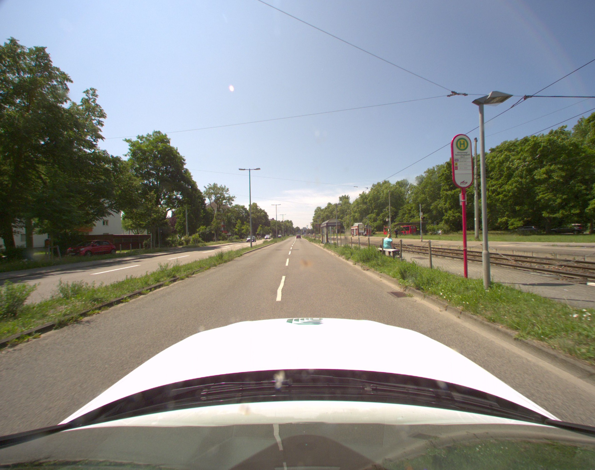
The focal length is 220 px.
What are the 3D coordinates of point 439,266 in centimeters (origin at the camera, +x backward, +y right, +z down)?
(-773, 478, 113)

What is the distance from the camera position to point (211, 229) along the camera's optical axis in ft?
167

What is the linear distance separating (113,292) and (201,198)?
53496mm

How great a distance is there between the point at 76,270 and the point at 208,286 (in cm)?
1055

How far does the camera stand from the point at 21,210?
1630 cm

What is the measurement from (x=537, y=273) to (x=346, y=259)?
7.75m

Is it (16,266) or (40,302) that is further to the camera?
(16,266)

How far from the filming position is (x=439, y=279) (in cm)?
553

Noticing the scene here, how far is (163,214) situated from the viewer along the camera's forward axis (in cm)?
2532

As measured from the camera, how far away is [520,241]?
1918 centimetres

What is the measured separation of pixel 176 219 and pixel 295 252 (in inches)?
2115

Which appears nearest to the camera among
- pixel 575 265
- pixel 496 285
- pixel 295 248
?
pixel 496 285

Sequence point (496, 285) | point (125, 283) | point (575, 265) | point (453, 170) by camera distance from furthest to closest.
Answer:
point (575, 265) → point (125, 283) → point (453, 170) → point (496, 285)

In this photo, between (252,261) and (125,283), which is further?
(252,261)

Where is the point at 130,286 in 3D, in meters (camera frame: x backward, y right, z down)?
(-6.04, -4.65, 1.42)

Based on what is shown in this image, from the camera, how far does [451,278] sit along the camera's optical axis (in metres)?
5.63

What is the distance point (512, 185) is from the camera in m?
29.7

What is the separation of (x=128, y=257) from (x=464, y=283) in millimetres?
22649

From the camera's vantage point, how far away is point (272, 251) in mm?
20033

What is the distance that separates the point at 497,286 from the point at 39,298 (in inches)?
367

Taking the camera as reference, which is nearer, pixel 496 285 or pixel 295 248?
pixel 496 285

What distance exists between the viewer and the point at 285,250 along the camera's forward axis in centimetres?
2104

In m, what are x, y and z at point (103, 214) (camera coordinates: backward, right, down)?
(-22.80, -20.29, -1.98)
